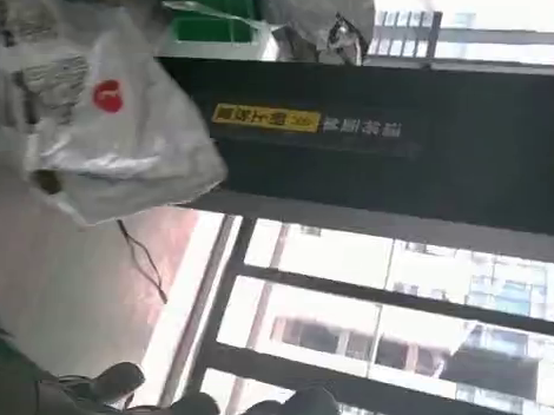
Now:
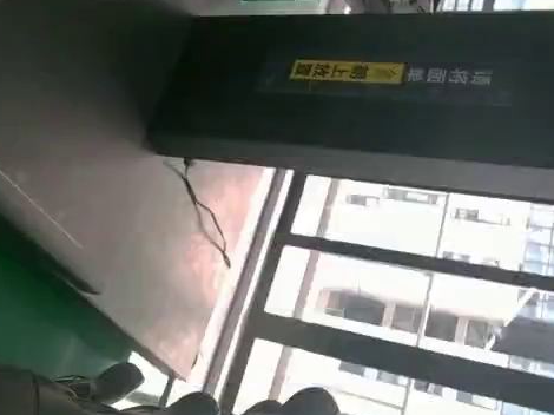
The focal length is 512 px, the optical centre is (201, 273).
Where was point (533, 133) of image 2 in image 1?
[438, 186]
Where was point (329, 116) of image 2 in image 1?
[247, 161]
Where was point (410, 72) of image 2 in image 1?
[326, 121]
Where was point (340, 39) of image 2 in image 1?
[260, 86]
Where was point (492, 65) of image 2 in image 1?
[402, 119]
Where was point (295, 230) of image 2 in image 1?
[248, 261]
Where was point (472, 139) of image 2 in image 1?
[381, 189]
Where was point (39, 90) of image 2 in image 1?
out of view
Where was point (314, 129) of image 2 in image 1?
[232, 173]
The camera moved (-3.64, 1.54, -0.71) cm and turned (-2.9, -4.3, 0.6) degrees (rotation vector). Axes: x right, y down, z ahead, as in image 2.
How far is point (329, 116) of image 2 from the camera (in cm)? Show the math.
In image 1: (247, 161)
Lens distortion: small
Corrected for the turn = (247, 161) rotated by (2.9, 4.3, -0.6) degrees = (286, 132)
Disparity in x = 286 − 329 = -43 px
Pixels from centre = 286 − 201 = 85 px
Depth = (focal length × move right − pixels from centre × move ahead) ÷ disparity = (512 × (-3.64) − 85 × (-0.71)) ÷ (-43) = (-1863.68 − (-60.35)) ÷ (-43) = -1803.33 ÷ (-43) = 41.9 cm
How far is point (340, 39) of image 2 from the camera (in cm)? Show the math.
In image 1: (260, 86)
Lens distortion: small
Corrected for the turn = (260, 86) rotated by (2.9, 4.3, -0.6) degrees = (299, 53)
Disparity in x = 299 − 340 = -41 px
Pixels from centre = 299 − 201 = 98 px
Depth = (focal length × move right − pixels from centre × move ahead) ÷ disparity = (512 × (-3.64) − 98 × (-0.71)) ÷ (-41) = (-1863.68 − (-69.58)) ÷ (-41) = -1794.1 ÷ (-41) = 43.8 cm
